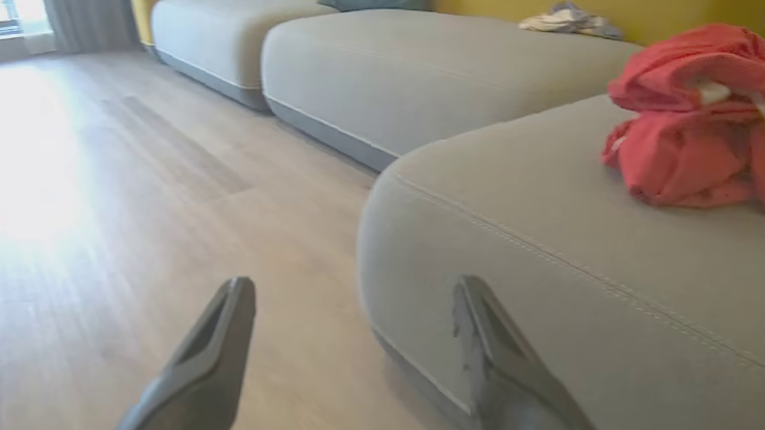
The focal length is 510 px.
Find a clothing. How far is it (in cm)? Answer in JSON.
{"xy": [728, 118], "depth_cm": 41.8}
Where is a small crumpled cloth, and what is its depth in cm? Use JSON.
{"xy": [568, 20], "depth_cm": 120.2}
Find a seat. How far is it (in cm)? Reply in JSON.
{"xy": [639, 289], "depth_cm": 39.3}
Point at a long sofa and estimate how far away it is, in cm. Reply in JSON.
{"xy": [432, 62], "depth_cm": 108.8}
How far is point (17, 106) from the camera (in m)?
2.028
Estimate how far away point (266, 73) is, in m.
1.655
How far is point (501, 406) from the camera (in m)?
0.082
